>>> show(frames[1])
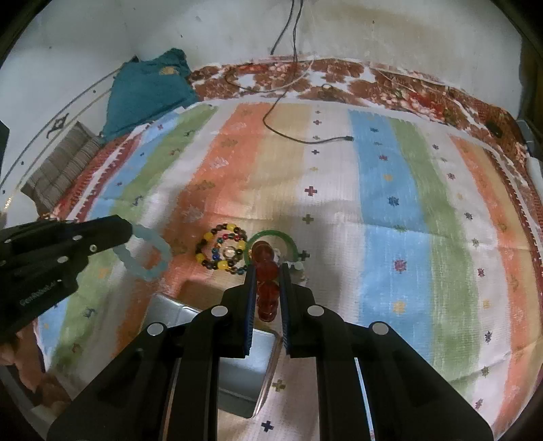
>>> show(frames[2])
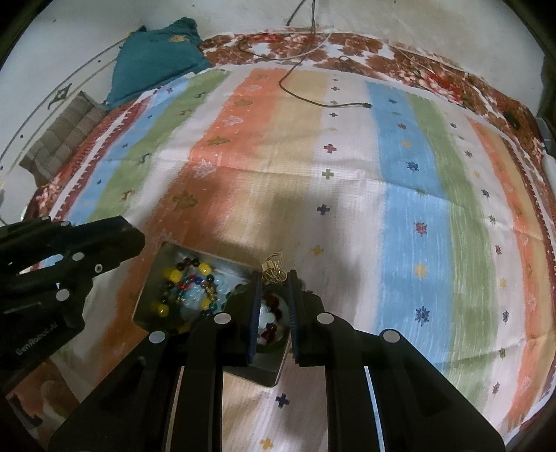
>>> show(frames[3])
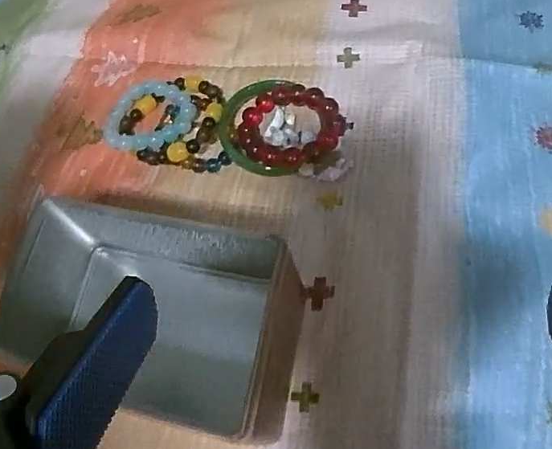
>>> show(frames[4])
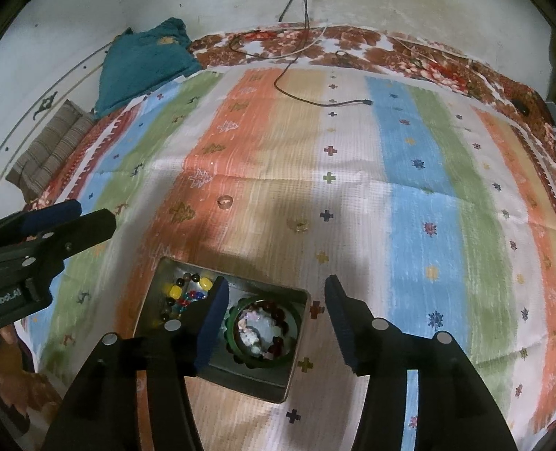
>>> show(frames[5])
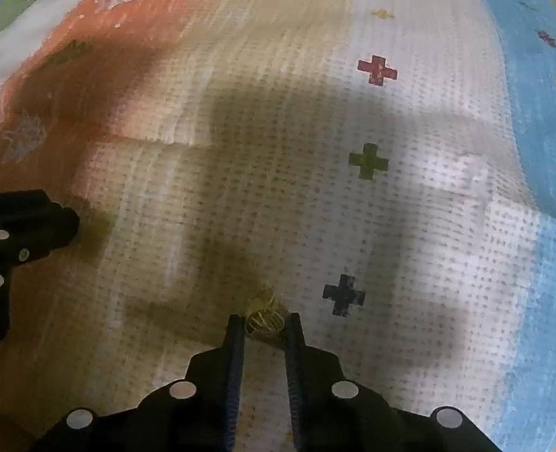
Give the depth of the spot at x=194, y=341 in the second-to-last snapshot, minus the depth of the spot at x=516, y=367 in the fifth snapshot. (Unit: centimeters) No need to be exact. -4 centimeters.
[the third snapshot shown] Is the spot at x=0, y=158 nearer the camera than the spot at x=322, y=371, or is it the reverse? The spot at x=322, y=371.
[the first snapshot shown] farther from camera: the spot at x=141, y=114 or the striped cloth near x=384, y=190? The spot at x=141, y=114.
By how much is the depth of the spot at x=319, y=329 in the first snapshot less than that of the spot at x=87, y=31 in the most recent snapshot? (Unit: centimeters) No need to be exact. 11 centimeters.
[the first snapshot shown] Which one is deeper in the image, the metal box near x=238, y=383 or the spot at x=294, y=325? The metal box near x=238, y=383.
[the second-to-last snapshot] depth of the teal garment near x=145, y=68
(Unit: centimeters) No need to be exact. ~54 centimeters.
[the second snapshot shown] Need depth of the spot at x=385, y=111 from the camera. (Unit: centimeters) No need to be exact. ~37 centimeters.
